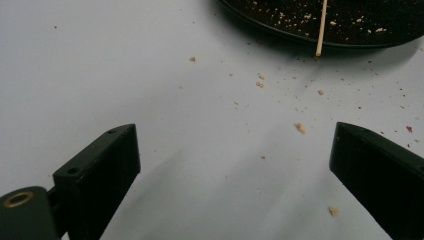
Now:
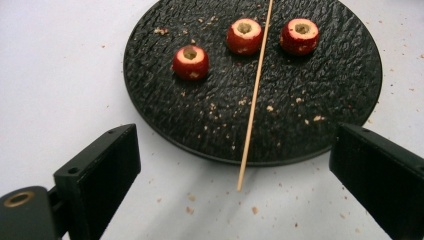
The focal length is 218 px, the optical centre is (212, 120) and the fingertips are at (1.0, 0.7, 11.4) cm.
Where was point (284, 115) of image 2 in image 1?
[347, 27]
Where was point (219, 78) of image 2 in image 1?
out of view
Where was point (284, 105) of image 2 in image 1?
[348, 19]
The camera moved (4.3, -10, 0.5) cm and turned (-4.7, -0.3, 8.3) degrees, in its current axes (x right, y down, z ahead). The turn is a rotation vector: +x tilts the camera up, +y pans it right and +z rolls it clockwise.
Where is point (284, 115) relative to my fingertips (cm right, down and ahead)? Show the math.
In image 1: (347, 27)
Lens distortion: small
Without the rotation = (347, 27) rotated by (4.7, 0.3, -8.3) degrees = (338, -15)
Shift in y = -15 - 115 = -130 px
Pixels from centre = -15 - 120 = -135 px
Depth = (focal length * move down - pixels from centre * move ahead) / shift = (218 * (-10) - (-135) * 0.5) / (-130) = (-2180 - (-67.5)) / (-130) = -2112.5 / (-130) = 16.2 cm
Right of the camera = (x - centre x) * depth / focal length = (284 - 212) * 16.2 / 218 = 5.4 cm
Down from the camera = (y - centre y) * depth / focal length = (115 - 120) * 16.2 / 218 = -0.4 cm
Offset = (right, down, depth) - fingertips = (5.4, -0.4, 16.2) - (1.0, 0.7, 11.4) = (4.4, -1.1, 4.8) cm
Would the fingertips close on that exact spot? no
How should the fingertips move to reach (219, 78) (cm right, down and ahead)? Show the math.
In image 1: out of view, so can't triangulate
Depth by eye: about 18.3 cm
Right of the camera = (x - centre x) * depth / focal length = (219 - 212) * 18.3 / 218 = 0.6 cm
Down from the camera = (y - centre y) * depth / focal length = (78 - 120) * 18.3 / 218 = -3.5 cm
Offset = (right, down, depth) - fingertips = (0.6, -3.5, 18.3) - (1.0, 0.7, 11.4) = (-0.4, -4.2, 6.9) cm
Would the fingertips close on that exact spot? no
